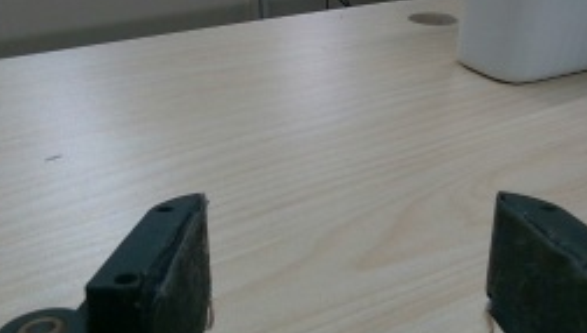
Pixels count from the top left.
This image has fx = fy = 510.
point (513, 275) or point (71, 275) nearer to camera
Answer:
point (513, 275)
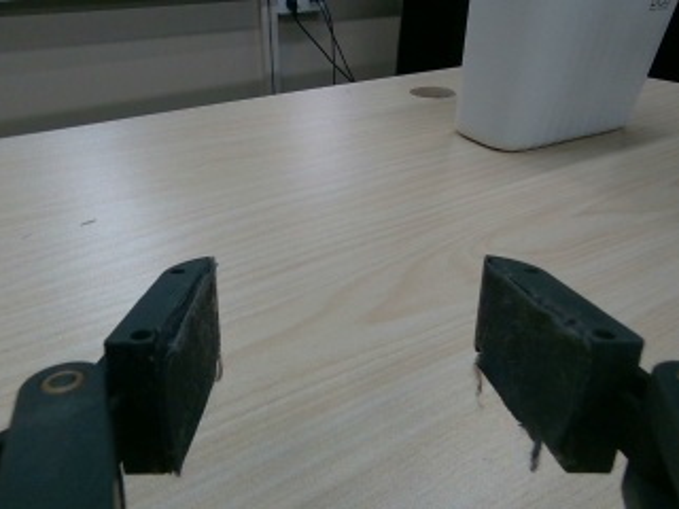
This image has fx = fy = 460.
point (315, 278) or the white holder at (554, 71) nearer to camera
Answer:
point (315, 278)
